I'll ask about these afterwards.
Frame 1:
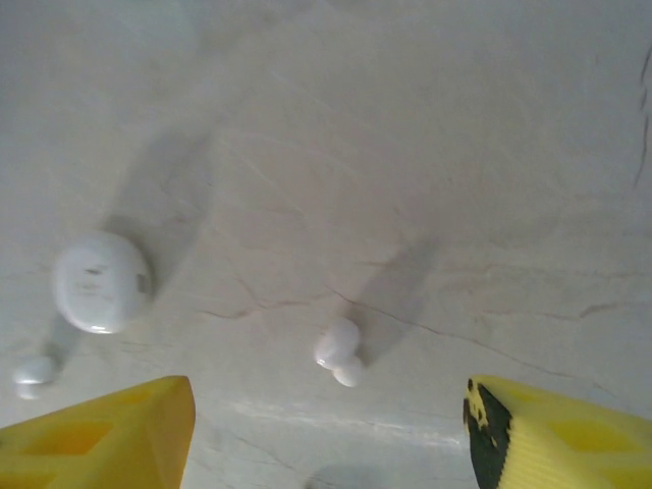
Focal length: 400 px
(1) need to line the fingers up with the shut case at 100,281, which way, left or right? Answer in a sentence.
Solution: With respect to the fingers, the shut case at 100,281 is located on the left.
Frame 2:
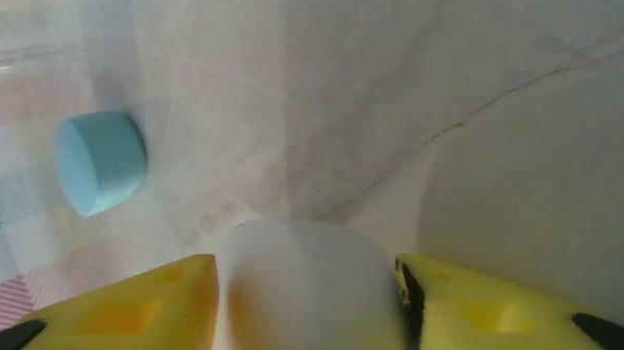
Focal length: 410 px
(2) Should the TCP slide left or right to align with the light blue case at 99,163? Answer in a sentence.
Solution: Horizontally, the light blue case at 99,163 is offset from the gripper to the left.
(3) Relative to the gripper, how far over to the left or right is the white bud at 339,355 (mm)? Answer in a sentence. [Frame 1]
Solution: The sideways correction needed to align the end effector with the white bud at 339,355 is 6 millimeters right.
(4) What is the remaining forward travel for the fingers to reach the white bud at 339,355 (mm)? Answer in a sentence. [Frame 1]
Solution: The axial distance from the jaws to the white bud at 339,355 is 61 millimeters.
